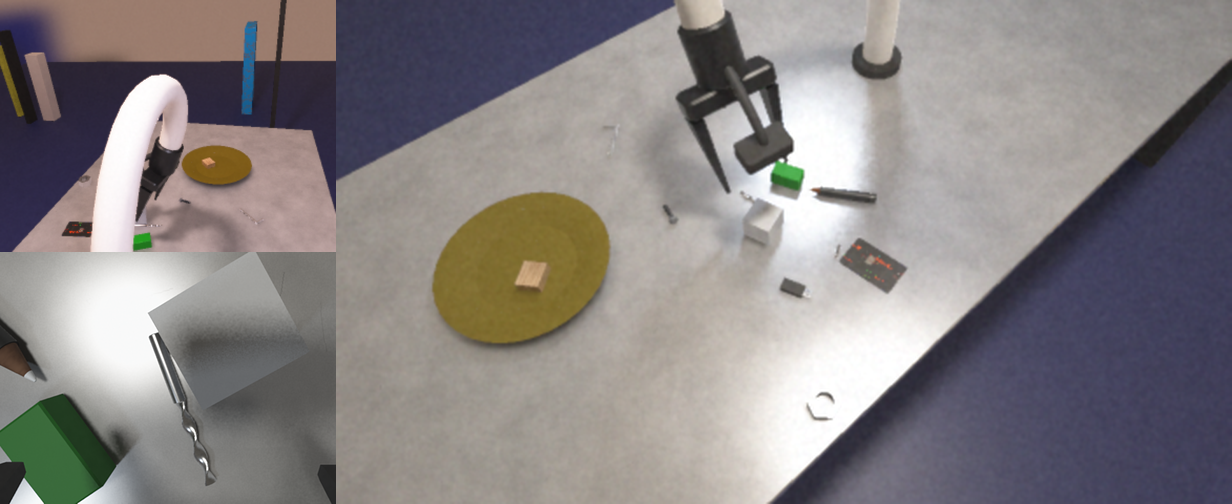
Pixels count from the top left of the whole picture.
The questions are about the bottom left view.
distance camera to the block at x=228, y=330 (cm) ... 11.2
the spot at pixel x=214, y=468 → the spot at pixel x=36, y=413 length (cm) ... 9.2
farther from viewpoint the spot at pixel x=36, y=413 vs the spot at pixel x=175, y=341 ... spot at pixel x=36, y=413
